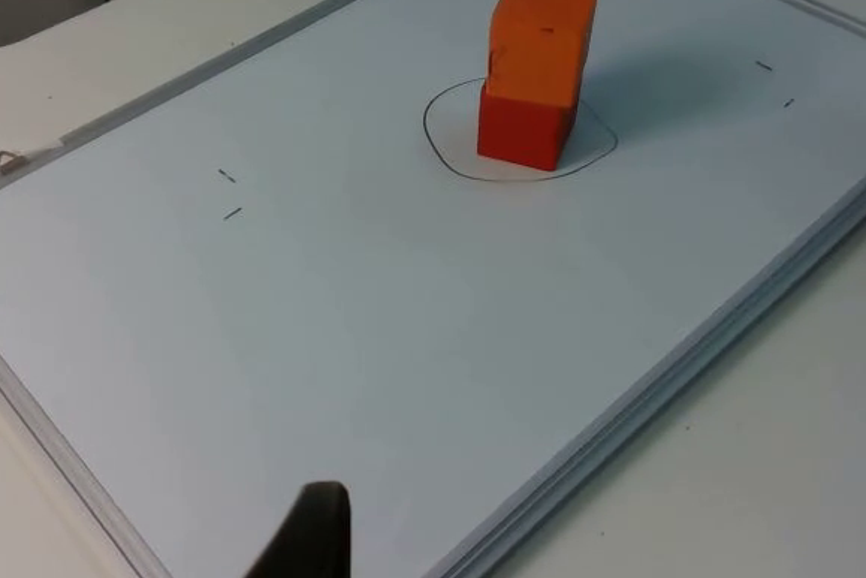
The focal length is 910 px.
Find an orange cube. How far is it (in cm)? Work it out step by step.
Location: (540, 35)
Edge pixels: (489, 62), (580, 77)
Size in pixels = √((580 − 489)² + (77 − 62)²) = 92 px
Physical size ≈ 5.1 cm
Distance = focal length × physical size ÷ size in pixels = 910 × 5.1 ÷ 92 = 50.4 cm
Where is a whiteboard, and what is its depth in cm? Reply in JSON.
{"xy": [247, 297], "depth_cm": 51.3}
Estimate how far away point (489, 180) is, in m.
0.564
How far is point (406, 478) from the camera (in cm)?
43.4
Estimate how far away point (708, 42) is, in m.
0.644
